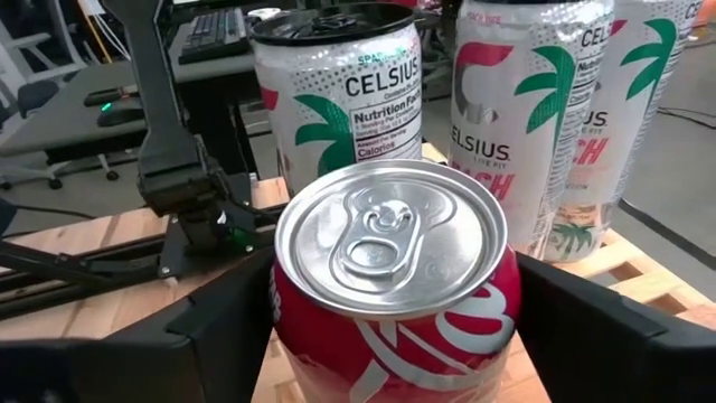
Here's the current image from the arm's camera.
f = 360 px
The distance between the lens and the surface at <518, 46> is 126 millimeters.
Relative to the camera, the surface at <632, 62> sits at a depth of 152 millimeters.
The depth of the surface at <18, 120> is 2255 millimeters.
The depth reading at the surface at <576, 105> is 139 millimeters.
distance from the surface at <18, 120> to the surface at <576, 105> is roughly 3142 millimeters
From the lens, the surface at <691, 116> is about 2423 millimeters away.
